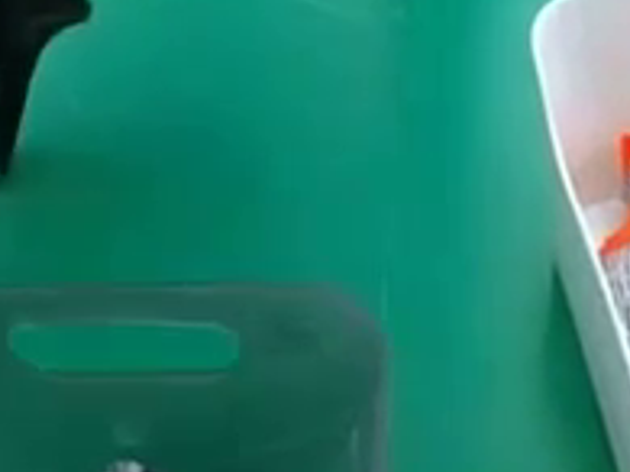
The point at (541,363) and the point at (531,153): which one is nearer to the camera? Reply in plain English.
Of the point at (541,363) and the point at (531,153), the shallower in depth is the point at (541,363).
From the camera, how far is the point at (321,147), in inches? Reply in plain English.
Relative to the camera, the point at (321,147) sits at a depth of 15.4 inches.
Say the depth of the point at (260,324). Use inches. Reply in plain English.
The point at (260,324) appears at a camera distance of 9.4 inches.
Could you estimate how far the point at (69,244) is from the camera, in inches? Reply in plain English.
The camera sees the point at (69,244) at a depth of 14.8 inches.
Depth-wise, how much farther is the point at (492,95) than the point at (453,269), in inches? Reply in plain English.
Compared with the point at (453,269), the point at (492,95) is farther from the lens by 2.2 inches.
